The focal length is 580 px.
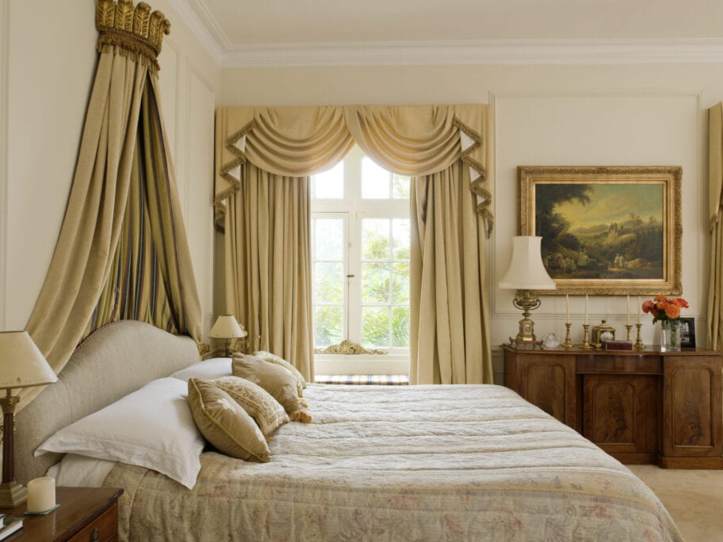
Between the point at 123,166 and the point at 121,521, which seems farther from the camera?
the point at 123,166

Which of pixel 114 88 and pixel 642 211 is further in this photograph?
pixel 642 211

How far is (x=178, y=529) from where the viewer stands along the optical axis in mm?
1967

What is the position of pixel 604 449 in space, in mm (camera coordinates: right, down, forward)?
(1697, 1244, 4119)

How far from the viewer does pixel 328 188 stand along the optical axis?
15.7 ft

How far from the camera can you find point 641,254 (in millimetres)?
4500

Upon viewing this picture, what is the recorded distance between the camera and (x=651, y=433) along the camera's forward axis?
4.18 m

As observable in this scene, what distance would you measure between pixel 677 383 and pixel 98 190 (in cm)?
387

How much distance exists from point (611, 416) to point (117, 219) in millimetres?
3507

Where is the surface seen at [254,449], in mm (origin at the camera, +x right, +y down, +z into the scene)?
(-408, 679, 2220)

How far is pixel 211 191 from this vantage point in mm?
4387

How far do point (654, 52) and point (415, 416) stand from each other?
346 cm

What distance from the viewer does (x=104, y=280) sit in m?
2.43

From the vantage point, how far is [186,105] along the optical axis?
3.81 m

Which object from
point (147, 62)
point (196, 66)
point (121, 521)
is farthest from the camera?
point (196, 66)

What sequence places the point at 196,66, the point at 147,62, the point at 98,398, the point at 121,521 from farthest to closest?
the point at 196,66 → the point at 147,62 → the point at 98,398 → the point at 121,521

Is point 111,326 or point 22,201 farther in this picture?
point 111,326

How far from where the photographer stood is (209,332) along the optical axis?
406 centimetres

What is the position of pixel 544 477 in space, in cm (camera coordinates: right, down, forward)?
(64, 73, 206)

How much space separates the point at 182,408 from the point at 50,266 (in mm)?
757

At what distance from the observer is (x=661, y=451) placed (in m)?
4.12

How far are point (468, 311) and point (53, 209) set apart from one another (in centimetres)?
297

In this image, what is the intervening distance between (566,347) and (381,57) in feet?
8.50
